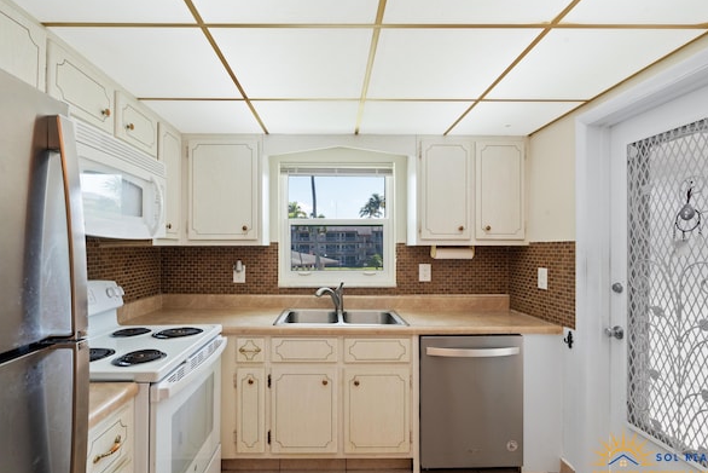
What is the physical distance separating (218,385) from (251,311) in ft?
2.12

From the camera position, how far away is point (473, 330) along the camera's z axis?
2.15m

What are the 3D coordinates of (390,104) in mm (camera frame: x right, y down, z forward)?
(201, -717, 2030)

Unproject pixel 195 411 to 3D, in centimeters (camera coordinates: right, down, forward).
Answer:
(-75, 83, 171)

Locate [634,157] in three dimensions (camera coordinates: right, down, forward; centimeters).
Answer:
(140, -39, 187)

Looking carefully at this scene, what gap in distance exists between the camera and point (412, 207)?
2683 millimetres

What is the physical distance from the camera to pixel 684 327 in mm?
1594

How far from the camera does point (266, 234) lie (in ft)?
8.69

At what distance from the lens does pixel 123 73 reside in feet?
5.42

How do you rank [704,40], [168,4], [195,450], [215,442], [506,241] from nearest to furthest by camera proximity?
1. [168,4]
2. [704,40]
3. [195,450]
4. [215,442]
5. [506,241]

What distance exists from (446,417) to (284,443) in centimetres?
96

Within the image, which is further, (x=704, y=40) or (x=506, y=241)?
(x=506, y=241)

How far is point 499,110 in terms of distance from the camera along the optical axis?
212cm

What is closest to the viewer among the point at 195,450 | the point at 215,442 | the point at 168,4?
the point at 168,4

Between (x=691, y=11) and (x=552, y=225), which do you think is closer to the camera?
(x=691, y=11)

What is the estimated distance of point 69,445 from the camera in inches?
26.0

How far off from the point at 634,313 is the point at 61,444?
2.29m

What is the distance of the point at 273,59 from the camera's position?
1.55 metres

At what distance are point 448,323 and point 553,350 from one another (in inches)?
24.5

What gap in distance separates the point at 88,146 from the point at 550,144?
8.02 feet

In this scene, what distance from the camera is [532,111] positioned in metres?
2.14

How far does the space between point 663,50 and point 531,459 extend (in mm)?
2169

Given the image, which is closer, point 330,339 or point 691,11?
point 691,11
